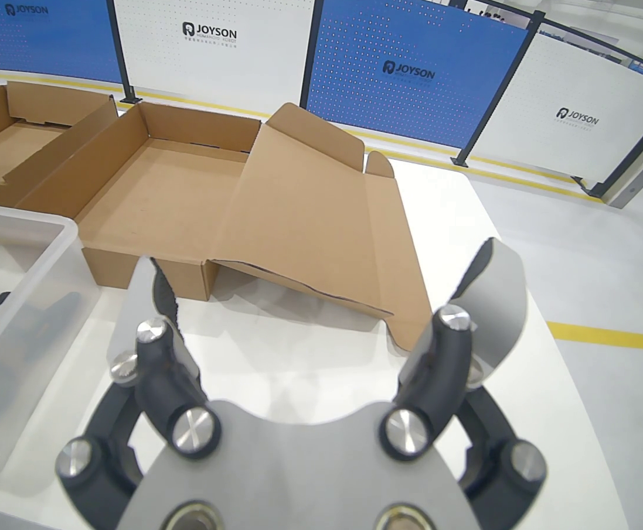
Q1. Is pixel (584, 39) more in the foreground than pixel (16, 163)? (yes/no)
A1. No

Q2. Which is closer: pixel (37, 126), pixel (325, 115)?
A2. Pixel (37, 126)

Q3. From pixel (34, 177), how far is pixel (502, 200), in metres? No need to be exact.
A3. About 2.47 m

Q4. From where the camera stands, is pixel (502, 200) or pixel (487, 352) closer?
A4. Pixel (487, 352)

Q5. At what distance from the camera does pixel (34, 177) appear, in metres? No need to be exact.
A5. About 0.31 m

